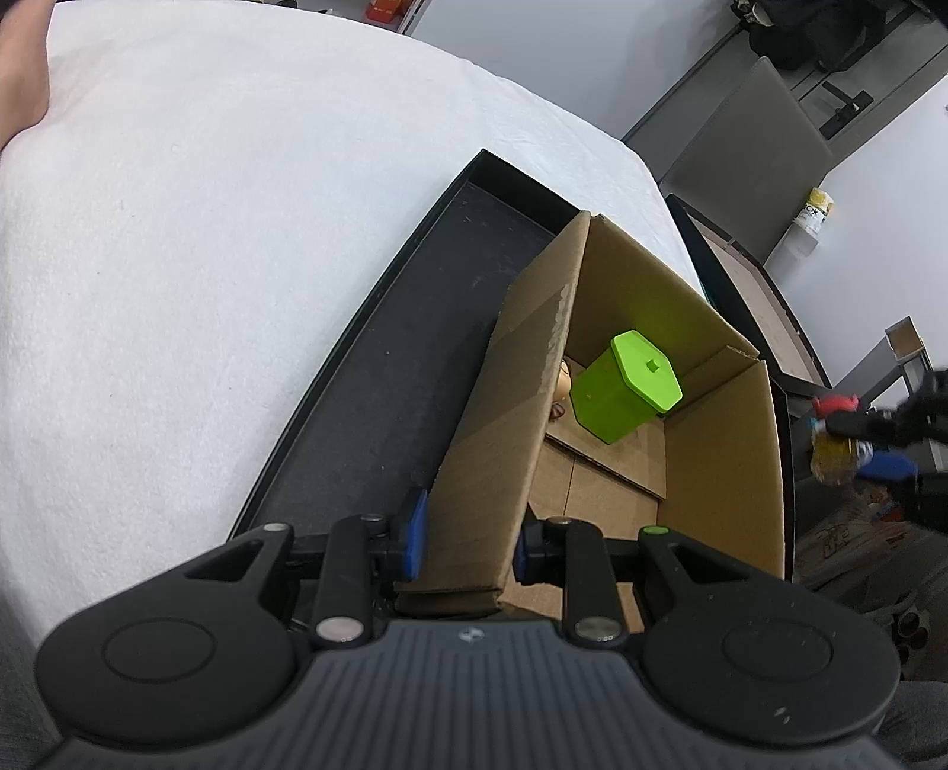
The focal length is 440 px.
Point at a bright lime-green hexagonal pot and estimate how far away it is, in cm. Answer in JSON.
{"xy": [628, 388], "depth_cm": 22.6}
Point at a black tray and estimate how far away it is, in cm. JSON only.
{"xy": [380, 379], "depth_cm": 21.8}
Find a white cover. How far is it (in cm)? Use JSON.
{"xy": [208, 267], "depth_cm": 19.7}
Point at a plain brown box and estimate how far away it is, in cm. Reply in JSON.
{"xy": [510, 379], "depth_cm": 16.4}
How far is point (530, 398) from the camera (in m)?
0.139
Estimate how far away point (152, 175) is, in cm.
19.9
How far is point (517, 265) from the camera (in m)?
0.313
